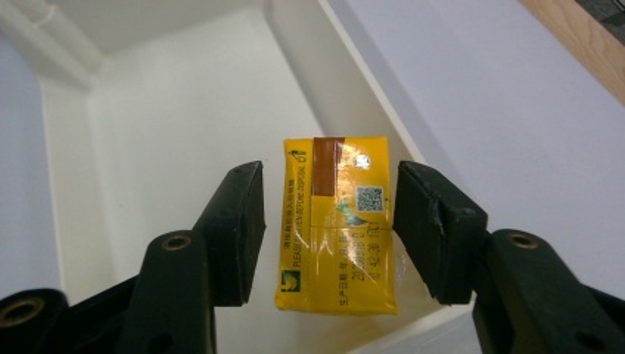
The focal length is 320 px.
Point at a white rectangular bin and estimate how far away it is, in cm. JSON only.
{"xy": [184, 81], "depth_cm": 26.7}
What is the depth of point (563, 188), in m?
0.220
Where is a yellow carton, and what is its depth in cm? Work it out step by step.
Pixel: (335, 275)
Edge pixels: (336, 139), (336, 313)
Size in pixels = 313 - 139 = 174 px
Real size ≈ 6.1 cm
Depth = focal length * real size / size in pixels = 320 * 6.1 / 174 = 11.2 cm
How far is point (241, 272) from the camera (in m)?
0.074
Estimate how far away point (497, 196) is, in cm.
22.0
